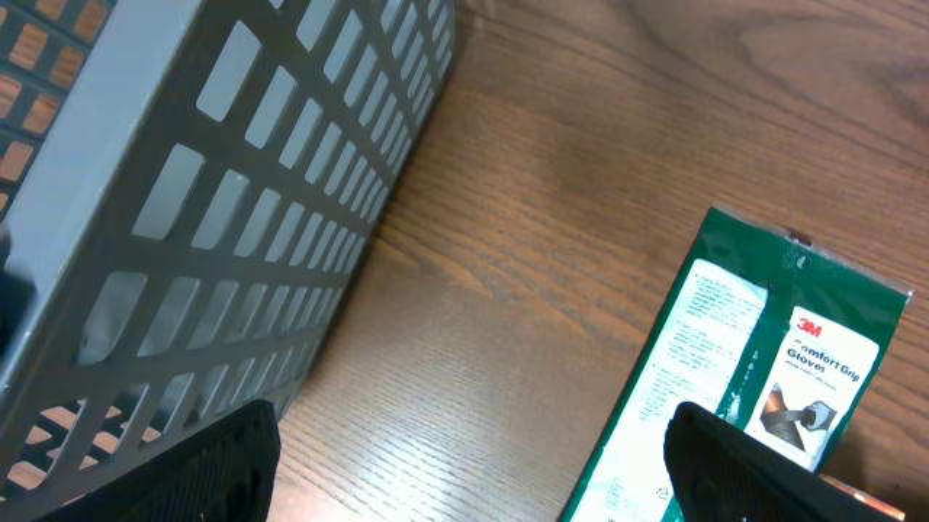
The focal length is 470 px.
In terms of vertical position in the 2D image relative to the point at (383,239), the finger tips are further down.
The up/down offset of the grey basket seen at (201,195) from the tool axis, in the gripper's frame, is 1.2 inches up.
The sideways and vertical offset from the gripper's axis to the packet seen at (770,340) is 7.9 inches to the right and 4.3 inches down.
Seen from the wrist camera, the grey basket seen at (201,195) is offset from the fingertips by 2.9 inches to the left.
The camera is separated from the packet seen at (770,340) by 12.2 inches.
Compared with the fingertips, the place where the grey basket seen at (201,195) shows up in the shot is higher.
